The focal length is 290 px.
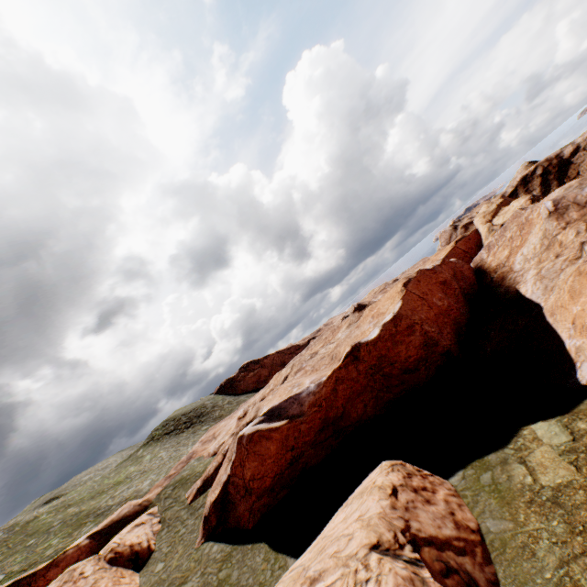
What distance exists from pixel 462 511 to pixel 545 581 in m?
3.65

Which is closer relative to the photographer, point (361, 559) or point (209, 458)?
point (361, 559)

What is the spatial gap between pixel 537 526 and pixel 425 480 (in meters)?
4.68

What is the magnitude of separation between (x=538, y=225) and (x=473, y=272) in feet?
32.0

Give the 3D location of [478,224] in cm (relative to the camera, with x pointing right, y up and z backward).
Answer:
(3343, 1253, -5309)

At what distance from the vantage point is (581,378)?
16844 mm

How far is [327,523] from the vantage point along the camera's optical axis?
15.7 m

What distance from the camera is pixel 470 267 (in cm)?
4062

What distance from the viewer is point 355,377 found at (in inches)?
946

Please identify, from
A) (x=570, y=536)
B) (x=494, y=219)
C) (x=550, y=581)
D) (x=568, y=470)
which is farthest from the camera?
(x=494, y=219)

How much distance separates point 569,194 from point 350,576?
35.1 metres

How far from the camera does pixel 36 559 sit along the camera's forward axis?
98.1ft

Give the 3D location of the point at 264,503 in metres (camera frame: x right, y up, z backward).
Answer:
(-2.02, -14.74, -20.55)

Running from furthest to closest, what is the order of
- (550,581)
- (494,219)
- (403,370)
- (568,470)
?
1. (494,219)
2. (403,370)
3. (568,470)
4. (550,581)

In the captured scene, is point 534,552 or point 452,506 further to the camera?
point 452,506

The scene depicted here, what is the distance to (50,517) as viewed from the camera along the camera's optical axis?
133 ft

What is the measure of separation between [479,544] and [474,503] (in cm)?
219

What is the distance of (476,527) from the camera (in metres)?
12.3

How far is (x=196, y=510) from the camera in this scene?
25.3m

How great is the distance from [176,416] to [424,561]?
60.7m

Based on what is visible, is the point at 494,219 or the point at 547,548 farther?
the point at 494,219

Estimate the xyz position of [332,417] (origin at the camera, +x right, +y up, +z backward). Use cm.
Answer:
(303, -965, -2280)

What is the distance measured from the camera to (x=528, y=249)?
3194 centimetres
